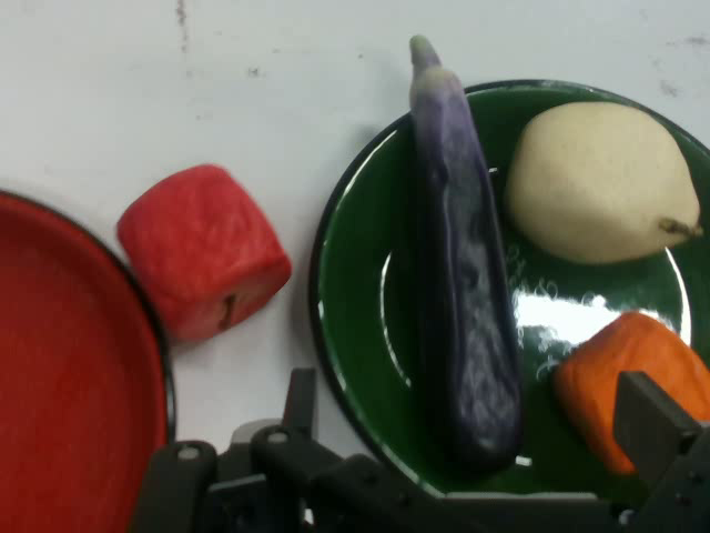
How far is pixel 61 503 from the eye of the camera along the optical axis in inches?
11.67

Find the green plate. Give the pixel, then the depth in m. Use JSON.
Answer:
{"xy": [355, 290], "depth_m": 0.317}

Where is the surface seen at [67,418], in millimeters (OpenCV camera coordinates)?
(-131, 69, 308)

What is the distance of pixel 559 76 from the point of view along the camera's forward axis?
0.39m

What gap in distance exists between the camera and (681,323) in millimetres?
335

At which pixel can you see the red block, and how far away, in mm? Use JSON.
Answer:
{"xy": [202, 250], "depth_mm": 279}

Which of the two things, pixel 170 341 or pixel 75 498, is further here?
pixel 170 341

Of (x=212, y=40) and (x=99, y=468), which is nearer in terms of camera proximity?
(x=99, y=468)

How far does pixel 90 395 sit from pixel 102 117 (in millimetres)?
156

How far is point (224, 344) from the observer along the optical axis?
32.8 cm

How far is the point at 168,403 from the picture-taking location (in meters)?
0.29

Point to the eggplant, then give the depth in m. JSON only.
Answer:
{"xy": [467, 278], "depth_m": 0.285}

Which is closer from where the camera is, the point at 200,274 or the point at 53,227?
the point at 200,274

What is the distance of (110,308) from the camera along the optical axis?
12.16 inches

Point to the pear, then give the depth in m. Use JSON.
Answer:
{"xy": [598, 183], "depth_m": 0.293}

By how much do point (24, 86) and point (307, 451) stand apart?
0.34m

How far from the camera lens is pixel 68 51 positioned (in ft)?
1.27

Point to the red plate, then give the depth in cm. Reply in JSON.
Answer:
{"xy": [67, 388], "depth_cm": 31.2}

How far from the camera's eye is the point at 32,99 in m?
0.38

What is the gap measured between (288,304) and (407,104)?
0.14 meters

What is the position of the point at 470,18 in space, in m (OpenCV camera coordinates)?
(0.069, -0.148, 0.404)

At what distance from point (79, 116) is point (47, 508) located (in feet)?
0.67
